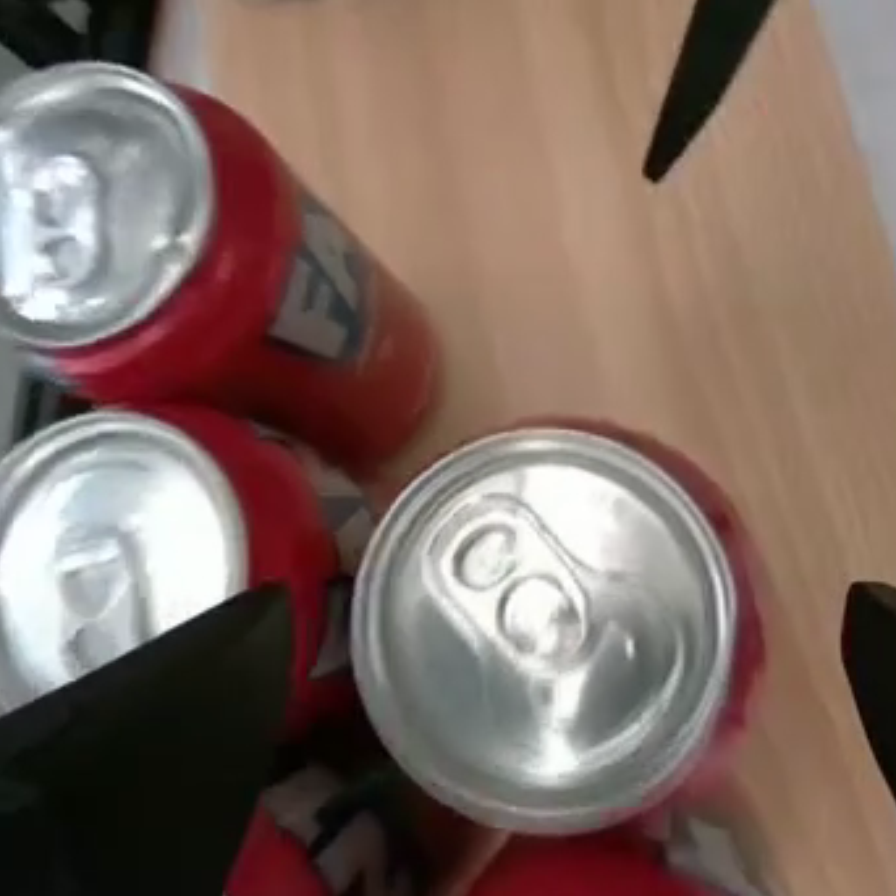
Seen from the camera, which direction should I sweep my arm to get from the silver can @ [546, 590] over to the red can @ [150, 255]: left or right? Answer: left
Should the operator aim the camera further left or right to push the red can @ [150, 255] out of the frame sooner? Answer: right
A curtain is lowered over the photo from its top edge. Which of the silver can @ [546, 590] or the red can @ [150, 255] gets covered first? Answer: the red can
